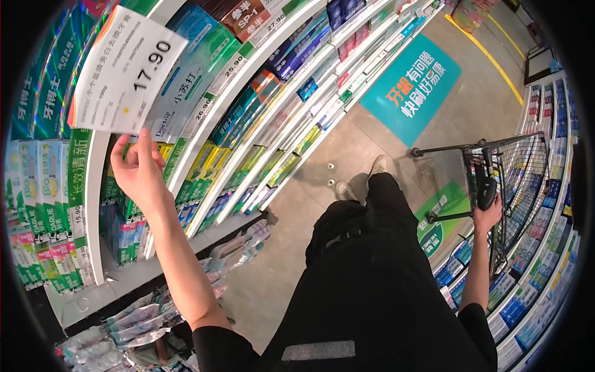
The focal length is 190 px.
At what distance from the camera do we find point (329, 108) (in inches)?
39.17

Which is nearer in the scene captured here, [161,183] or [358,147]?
[161,183]

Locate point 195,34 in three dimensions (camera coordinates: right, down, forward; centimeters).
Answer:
(-13.9, -21.2, 17.2)

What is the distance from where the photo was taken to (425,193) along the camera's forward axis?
3.868 feet

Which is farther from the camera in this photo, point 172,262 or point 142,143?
point 172,262

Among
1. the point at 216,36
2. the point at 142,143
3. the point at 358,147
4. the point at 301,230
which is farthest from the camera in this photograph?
the point at 301,230

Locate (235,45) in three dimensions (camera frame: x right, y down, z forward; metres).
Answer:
(-0.106, -0.247, 0.252)

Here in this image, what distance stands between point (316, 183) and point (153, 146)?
1.227 meters

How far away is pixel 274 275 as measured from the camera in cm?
163.5

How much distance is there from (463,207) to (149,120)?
1872 mm

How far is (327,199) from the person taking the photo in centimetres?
140.6

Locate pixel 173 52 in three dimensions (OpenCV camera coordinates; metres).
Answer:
(-0.142, -0.156, 0.145)

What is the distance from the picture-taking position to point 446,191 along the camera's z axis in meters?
1.153

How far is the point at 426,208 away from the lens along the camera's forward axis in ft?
3.963

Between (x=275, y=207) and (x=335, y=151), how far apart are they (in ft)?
2.034

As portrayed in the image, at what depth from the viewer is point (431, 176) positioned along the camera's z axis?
3.801 ft

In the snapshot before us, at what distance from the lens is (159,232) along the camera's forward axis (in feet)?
0.635

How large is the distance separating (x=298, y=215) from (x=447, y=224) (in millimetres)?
1268

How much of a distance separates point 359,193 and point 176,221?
1.285 m

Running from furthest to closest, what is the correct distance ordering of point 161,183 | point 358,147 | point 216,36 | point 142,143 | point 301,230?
point 301,230 > point 358,147 > point 216,36 > point 161,183 > point 142,143

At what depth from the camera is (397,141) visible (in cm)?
122.7

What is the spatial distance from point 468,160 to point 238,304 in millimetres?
2447
